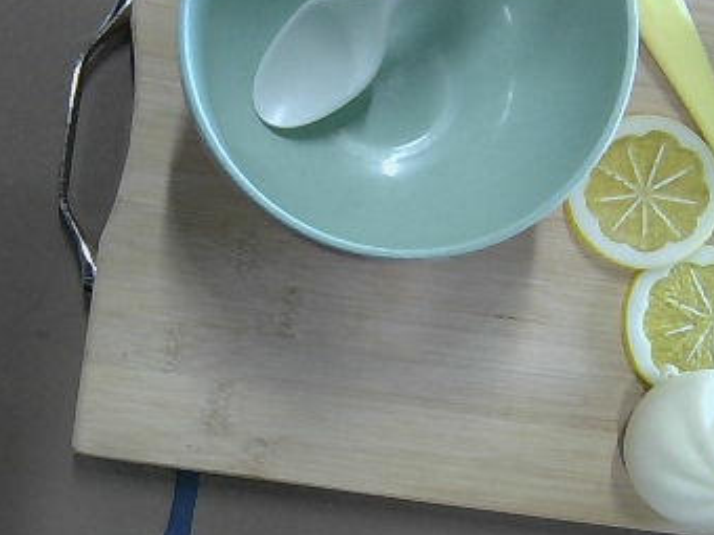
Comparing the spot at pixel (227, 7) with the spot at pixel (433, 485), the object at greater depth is the spot at pixel (433, 485).
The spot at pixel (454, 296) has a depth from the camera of 36.7 centimetres.
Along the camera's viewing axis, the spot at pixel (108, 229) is 34.7 centimetres out.
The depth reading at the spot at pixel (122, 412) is 34.4 centimetres.
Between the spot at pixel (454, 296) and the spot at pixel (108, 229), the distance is 13.0 centimetres.
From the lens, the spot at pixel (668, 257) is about 37.8 centimetres away.
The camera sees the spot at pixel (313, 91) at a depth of 33.2 centimetres.
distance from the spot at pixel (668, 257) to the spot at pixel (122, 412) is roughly 21.2 centimetres
